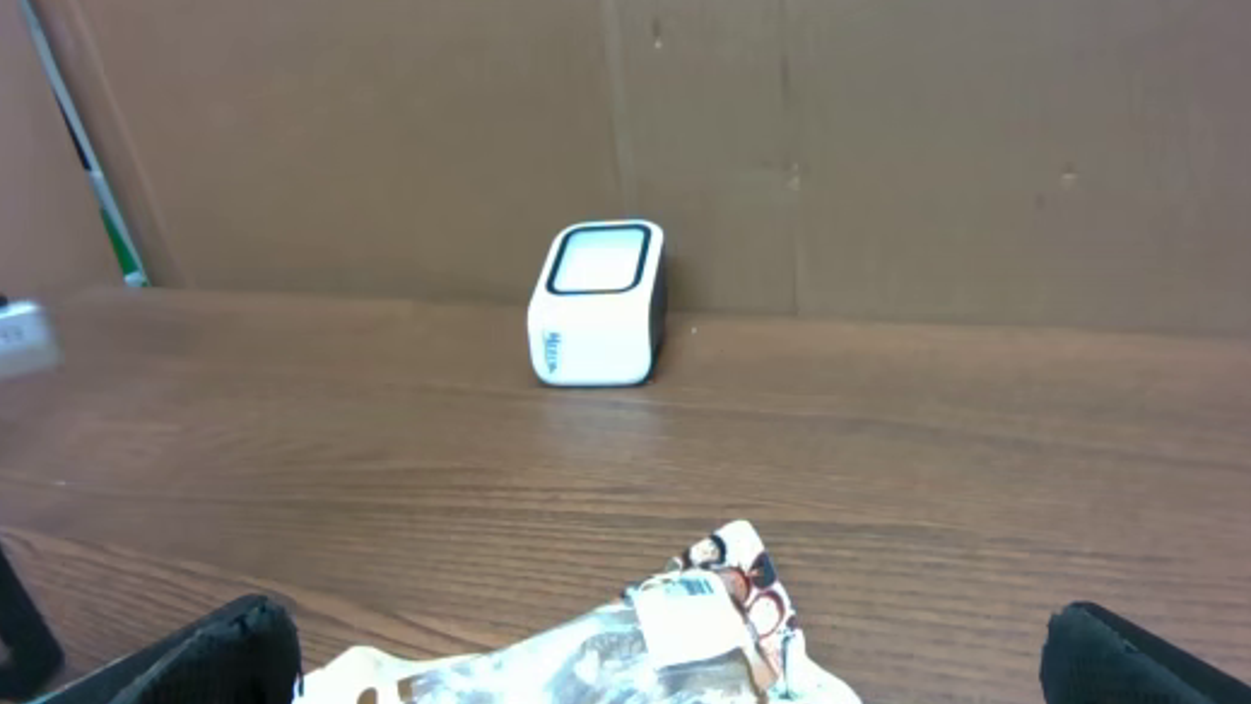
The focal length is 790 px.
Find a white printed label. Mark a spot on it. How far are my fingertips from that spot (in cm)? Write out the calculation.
Where the fingertips would meet: at (673, 638), depth ≈ 9.5 cm
White printed label: at (690, 618), depth ≈ 30.9 cm
Forward = object depth - fingertip depth = 30.9 - 9.5 = 21.4 cm
Right of the fingertips ≈ 0.6 cm
Down from the fingertips ≈ 7.1 cm
Straight-line distance = sqrt(forward^2 + right^2 + down^2) = sqrt(21.4^2 + 0.6^2 + 7.1^2) = 22.6 cm
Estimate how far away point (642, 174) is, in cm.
65.2
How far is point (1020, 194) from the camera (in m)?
0.547
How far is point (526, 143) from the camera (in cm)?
68.2
